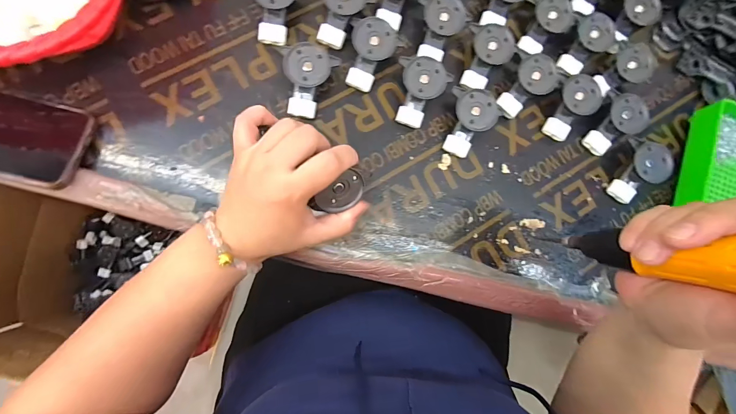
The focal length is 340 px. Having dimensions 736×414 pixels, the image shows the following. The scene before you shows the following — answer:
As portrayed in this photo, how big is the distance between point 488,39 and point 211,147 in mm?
306

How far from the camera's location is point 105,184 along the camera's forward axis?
0.31 meters

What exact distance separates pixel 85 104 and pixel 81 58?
0.05 metres

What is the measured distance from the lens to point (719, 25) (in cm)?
38.6

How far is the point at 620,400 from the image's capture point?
0.929ft

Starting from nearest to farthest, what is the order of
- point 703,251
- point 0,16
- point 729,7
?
1. point 703,251
2. point 0,16
3. point 729,7

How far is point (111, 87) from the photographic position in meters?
0.32

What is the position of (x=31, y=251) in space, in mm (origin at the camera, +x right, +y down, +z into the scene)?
(-611, 81, 608)

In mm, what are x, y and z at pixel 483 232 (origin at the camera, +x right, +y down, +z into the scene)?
(125, 28, 362)

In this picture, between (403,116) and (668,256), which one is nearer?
(668,256)

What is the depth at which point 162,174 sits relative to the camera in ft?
1.06

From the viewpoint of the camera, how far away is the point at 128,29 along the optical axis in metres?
0.33

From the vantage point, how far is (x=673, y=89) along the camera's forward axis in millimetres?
401

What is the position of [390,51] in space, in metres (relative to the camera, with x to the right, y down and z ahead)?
(0.023, -0.157, 0.339)

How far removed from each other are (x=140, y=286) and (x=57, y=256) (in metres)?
0.56

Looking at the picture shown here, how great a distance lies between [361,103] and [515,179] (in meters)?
0.19

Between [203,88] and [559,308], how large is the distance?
43.1 cm

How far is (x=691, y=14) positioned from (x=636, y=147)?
186 mm

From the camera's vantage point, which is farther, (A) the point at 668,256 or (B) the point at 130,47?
(B) the point at 130,47

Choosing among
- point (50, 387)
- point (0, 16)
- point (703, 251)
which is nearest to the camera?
point (703, 251)

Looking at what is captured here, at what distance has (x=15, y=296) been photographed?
0.59 meters

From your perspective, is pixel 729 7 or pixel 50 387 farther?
pixel 729 7

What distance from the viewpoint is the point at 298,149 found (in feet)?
0.85
